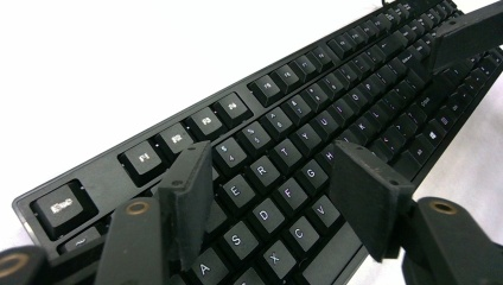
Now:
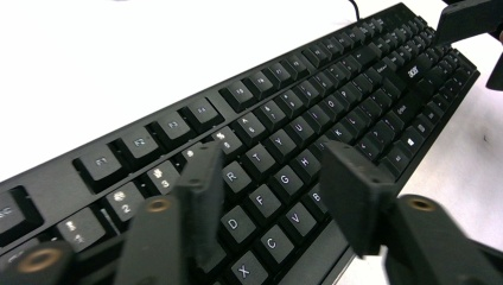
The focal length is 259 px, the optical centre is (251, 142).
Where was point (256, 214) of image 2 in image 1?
[285, 206]
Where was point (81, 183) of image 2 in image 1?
[127, 177]
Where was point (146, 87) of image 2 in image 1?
[176, 80]
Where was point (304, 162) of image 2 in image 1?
[329, 156]
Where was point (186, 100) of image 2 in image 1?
[217, 95]
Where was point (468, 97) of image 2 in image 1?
[494, 86]
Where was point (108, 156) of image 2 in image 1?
[149, 151]
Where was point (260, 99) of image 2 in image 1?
[286, 93]
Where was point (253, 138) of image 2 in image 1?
[280, 133]
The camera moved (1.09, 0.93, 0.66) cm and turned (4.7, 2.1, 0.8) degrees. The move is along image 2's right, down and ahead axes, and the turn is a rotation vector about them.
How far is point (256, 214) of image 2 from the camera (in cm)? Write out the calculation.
Same point in image 1: (285, 206)
Lens distortion: small
Without the rotation = (285, 206) rotated by (-4.7, -2.1, -0.8) degrees = (277, 228)
Shift in x = 277 - 256 = 21 px
Pixels from centre = 277 - 251 = 26 px
Depth = (focal length * move right - pixels from centre * move ahead) / shift = (259 * 1.09 - 26 * 0.66) / 21 = (282.31 - 17.16) / 21 = 265.15 / 21 = 12.6 cm
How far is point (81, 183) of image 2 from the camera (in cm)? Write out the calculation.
Same point in image 1: (127, 177)
Lens distortion: small
Without the rotation = (127, 177) rotated by (-4.7, -2.1, -0.8) degrees = (114, 202)
Shift in x = 114 - 81 = 33 px
Pixels from centre = 114 - 251 = -137 px
Depth = (focal length * move right - pixels from centre * move ahead) / shift = (259 * 1.09 - (-137) * 0.66) / 33 = (282.31 - (-90.42)) / 33 = 372.73 / 33 = 11.3 cm
